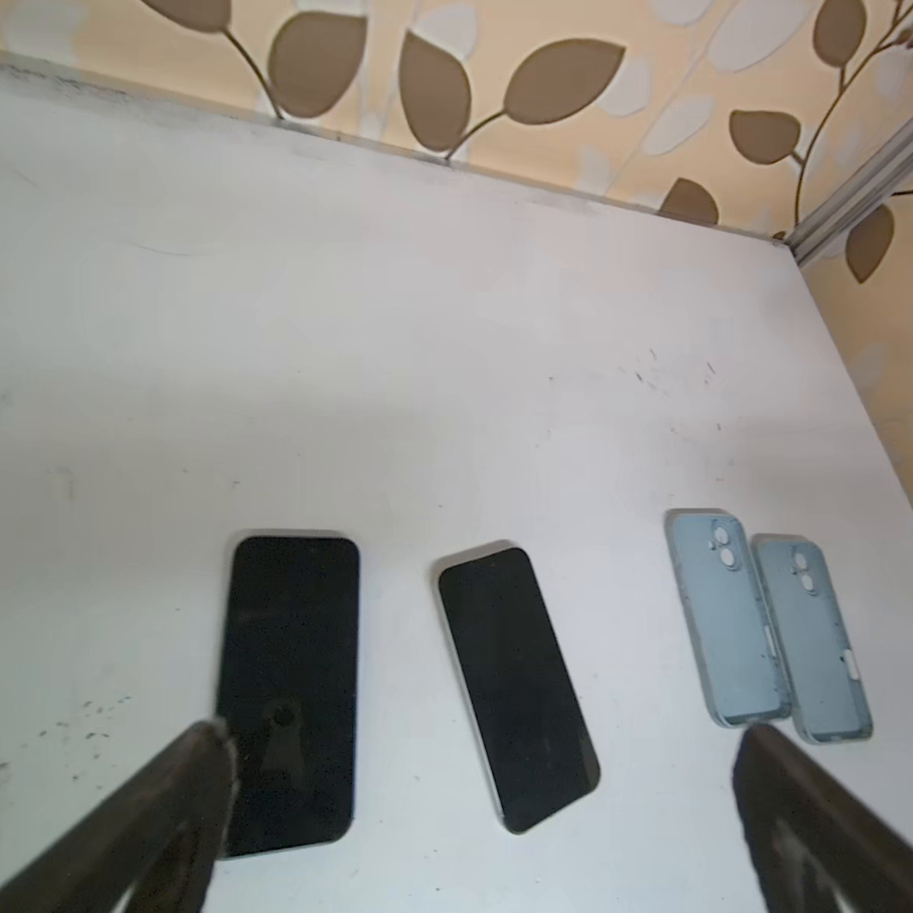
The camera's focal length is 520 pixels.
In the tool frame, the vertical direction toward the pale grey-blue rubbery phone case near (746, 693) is down.
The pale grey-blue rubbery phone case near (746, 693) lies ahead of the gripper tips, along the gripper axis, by 208 mm.
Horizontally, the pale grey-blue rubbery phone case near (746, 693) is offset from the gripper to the right.
